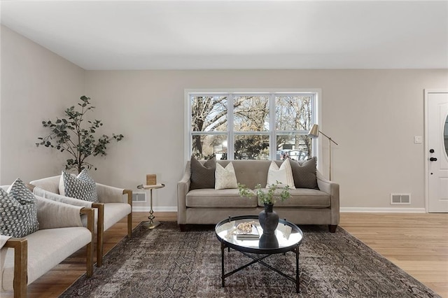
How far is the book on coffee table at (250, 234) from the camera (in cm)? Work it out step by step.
Endpoints: (236, 235), (259, 234)
Physical size ≈ 20.7 cm
Apparent size = √((259 − 236)² + (235 − 234)²) = 23 px
Focal length ≈ 220 px
Distance from the camera = focal length × physical size / apparent size = 220 × 20.7 / 23 = 198.0 cm
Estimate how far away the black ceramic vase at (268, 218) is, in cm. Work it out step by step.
Endpoints: (269, 203), (269, 234)
Physical size ≈ 27.5 cm
Apparent size = 234 − 203 = 31 px
Distance from the camera = focal length × physical size / apparent size = 220 × 27.5 / 31 = 195.2 cm
